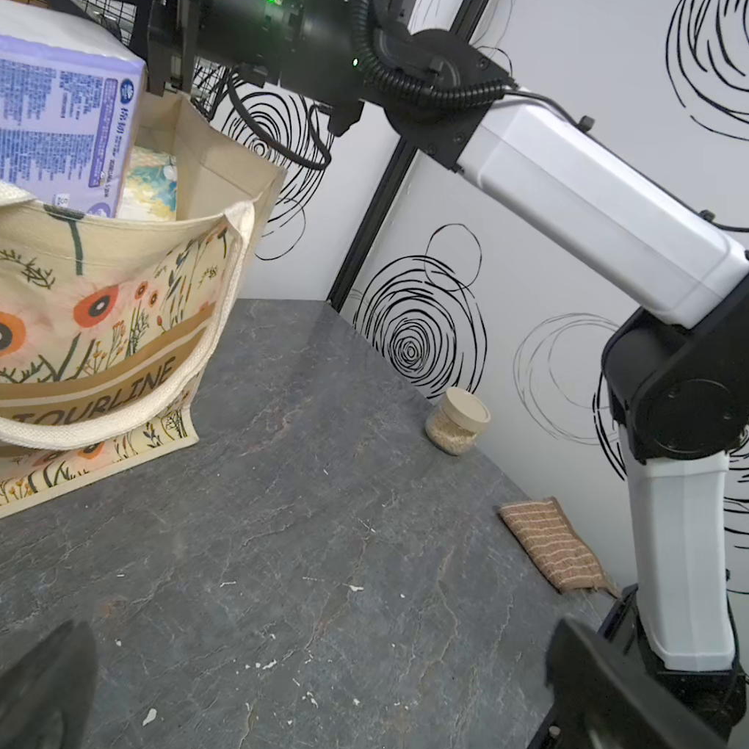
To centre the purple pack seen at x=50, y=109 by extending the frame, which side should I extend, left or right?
left

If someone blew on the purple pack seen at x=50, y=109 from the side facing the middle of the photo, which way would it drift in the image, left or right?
left

